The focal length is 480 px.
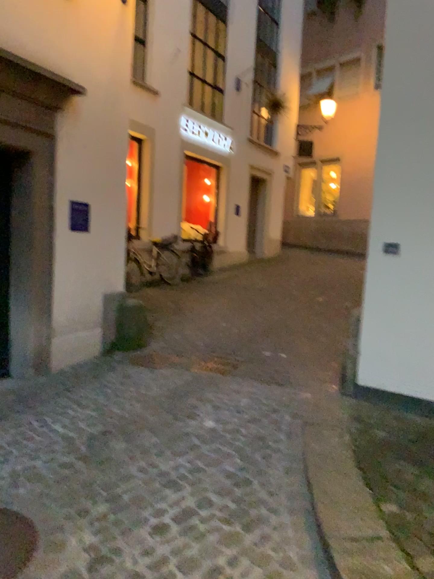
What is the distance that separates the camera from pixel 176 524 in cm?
216

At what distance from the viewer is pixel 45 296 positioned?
171 inches

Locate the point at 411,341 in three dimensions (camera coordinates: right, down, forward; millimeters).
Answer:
(1400, 418, 3436)

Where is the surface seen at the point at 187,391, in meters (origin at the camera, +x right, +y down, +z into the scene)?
(-0.23, 0.86, 3.81)

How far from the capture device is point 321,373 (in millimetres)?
4664

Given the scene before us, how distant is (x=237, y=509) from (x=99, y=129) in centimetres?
376

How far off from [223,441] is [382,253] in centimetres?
176

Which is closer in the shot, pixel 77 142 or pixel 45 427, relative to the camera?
pixel 45 427

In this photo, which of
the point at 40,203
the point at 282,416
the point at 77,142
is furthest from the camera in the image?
the point at 77,142

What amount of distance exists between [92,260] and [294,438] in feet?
9.00

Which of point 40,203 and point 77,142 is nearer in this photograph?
point 40,203

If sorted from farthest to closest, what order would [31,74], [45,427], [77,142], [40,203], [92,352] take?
[92,352] → [77,142] → [40,203] → [31,74] → [45,427]

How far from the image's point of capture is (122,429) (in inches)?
123

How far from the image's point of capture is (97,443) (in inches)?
115

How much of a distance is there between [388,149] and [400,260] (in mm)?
801

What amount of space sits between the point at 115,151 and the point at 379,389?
3345mm

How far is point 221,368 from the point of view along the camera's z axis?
486 cm

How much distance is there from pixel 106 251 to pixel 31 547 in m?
3.30

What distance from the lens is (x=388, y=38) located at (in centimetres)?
339

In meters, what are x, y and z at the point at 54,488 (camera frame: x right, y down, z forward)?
(-0.81, 1.03, 2.41)

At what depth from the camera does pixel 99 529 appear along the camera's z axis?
2.11m

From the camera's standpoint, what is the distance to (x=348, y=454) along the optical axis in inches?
107

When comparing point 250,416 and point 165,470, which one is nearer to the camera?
point 165,470
